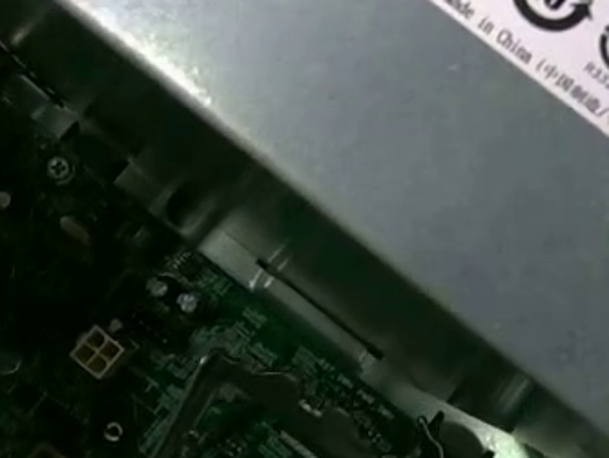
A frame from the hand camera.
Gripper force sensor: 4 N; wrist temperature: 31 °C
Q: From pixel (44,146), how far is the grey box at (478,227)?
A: roughly 171 millimeters
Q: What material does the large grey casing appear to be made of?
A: The large grey casing appears to be made of metal.
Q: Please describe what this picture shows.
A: The picture shows a large grey metal casing with a printed white label, positioned beside a dimly lit circuit board with various electronic components.
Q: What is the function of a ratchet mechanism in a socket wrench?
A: It allows the wrench to turn a fastener in one direction while moving freely in the other, so the tool need not be repositioned after each stroke.
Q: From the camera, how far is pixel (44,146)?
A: roughly 203 millimeters
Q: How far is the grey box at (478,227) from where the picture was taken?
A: roughly 56 millimeters
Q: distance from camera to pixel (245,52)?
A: roughly 58 millimeters
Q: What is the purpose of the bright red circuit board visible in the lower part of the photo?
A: The circuit board is green, not red.
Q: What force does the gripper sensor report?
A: The gripper force sensor reports 4 N.
